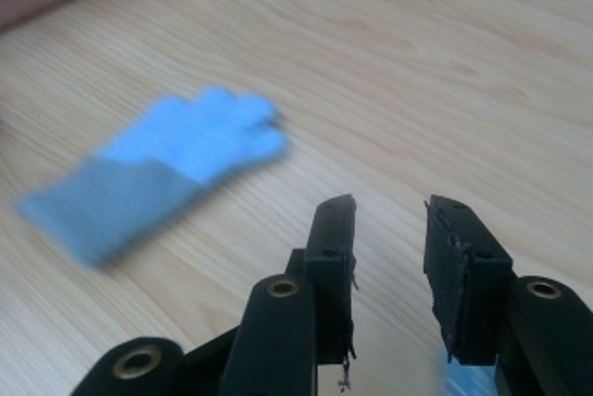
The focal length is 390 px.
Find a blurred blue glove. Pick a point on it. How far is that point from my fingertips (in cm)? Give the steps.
Where the fingertips would meet: at (382, 234), depth ≈ 11.2 cm
Blurred blue glove: at (157, 168), depth ≈ 20.4 cm
Ahead = object depth - fingertip depth = 20.4 - 11.2 = 9.2 cm
Right of the fingertips ≈ -11.3 cm
Down from the fingertips ≈ -2.9 cm
Total distance = √(ahead² + right² + down²) = √(9.2² + (-11.3)² + (-2.9)²) = 14.9 cm
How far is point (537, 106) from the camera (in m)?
0.246
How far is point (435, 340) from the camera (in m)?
0.165
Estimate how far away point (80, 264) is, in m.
0.181
